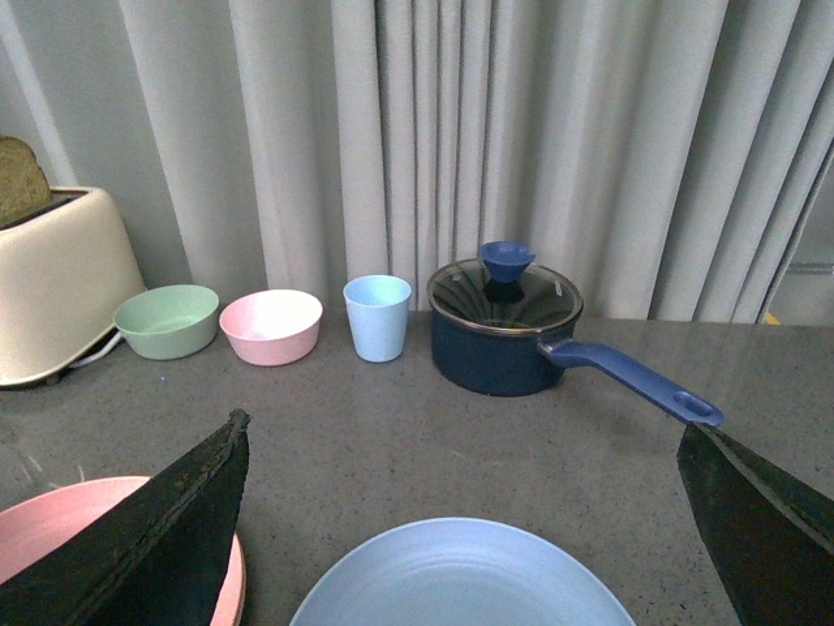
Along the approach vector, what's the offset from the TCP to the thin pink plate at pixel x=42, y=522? 17.6 centimeters forward.
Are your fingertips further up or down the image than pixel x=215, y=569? The fingertips are further up in the image.
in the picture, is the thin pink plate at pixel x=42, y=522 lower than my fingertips Yes.
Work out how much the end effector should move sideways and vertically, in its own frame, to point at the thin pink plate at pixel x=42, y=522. Shift 28.4 centimeters left and 24.9 centimeters down.
